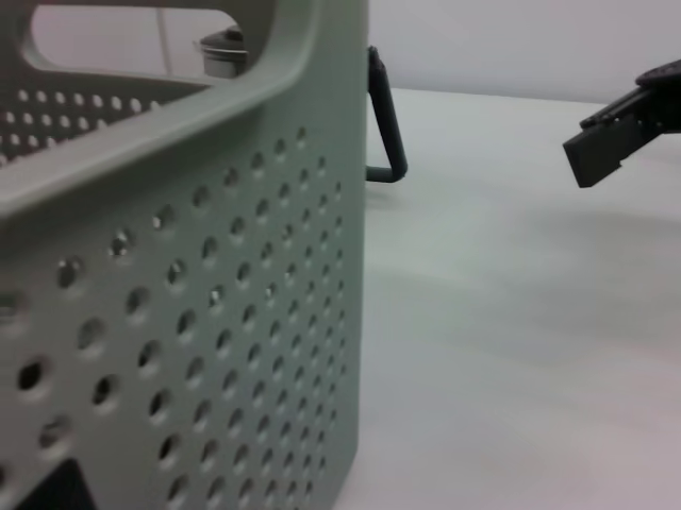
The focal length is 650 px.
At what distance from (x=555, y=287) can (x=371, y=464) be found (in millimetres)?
170

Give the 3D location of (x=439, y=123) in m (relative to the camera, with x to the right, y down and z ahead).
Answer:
(0.107, -0.137, 0.657)

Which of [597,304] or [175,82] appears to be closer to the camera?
[175,82]

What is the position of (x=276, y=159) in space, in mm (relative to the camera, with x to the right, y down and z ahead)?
(-12, -21, 138)

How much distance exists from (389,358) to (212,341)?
0.625ft

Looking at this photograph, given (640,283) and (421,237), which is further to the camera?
(421,237)

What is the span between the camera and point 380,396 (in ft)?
0.929

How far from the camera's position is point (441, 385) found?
0.289 metres

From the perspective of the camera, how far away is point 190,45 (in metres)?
0.501

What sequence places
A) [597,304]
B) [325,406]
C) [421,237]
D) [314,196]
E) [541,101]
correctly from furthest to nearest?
[541,101] > [421,237] > [597,304] > [325,406] > [314,196]

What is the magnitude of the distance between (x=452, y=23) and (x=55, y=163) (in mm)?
755

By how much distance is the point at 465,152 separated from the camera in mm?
576

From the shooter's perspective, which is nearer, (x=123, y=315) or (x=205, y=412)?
(x=123, y=315)

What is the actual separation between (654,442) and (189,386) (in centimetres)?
20.8

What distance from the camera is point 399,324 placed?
1.093 feet

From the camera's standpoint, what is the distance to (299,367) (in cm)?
17.0

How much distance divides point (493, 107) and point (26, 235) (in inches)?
26.70

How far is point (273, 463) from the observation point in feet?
0.531

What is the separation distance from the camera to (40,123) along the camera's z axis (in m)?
0.291

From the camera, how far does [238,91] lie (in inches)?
4.39

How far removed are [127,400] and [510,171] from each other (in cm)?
46.8

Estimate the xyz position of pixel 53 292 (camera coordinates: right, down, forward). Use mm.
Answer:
(-37, 5, 88)

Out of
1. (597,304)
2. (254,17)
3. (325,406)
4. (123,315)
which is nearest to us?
(123,315)
